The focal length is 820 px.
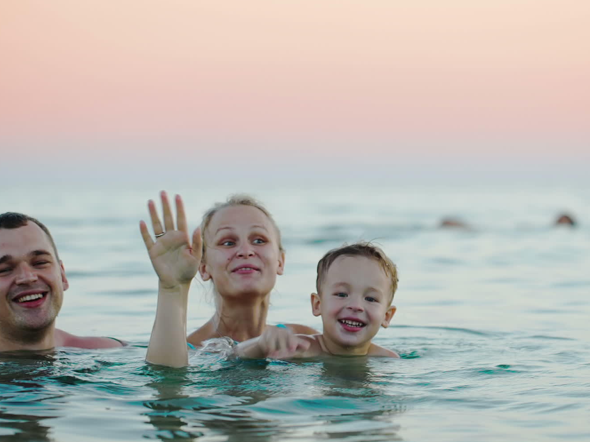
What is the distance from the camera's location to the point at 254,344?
18.3ft

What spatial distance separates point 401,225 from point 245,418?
23301 millimetres

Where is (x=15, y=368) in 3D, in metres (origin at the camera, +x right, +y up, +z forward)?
(-1.82, -0.97, 5.50)

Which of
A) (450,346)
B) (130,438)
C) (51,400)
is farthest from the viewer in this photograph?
(450,346)

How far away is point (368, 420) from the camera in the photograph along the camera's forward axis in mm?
4296

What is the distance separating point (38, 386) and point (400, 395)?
2.17 meters

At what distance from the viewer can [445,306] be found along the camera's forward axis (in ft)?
32.7

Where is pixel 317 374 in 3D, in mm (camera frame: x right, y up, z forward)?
(151, -1019, 5452)

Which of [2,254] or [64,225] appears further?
[64,225]

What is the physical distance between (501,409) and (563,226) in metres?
22.3

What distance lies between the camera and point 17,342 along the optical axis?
19.7 ft

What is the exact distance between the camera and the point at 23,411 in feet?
14.6

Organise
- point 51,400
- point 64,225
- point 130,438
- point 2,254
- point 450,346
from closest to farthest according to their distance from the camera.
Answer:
1. point 130,438
2. point 51,400
3. point 2,254
4. point 450,346
5. point 64,225

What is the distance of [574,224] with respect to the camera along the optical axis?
25807 millimetres

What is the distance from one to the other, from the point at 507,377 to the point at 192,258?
2454 millimetres

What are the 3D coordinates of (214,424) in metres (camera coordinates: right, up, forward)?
(-0.40, -1.02, 4.16)

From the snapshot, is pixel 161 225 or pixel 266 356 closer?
pixel 161 225

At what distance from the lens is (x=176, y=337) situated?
4.72m

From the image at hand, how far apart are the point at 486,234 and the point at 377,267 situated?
713 inches

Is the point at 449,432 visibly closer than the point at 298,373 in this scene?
Yes

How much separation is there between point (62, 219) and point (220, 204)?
22.2m

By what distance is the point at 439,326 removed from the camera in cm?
850

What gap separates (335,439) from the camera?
393 centimetres
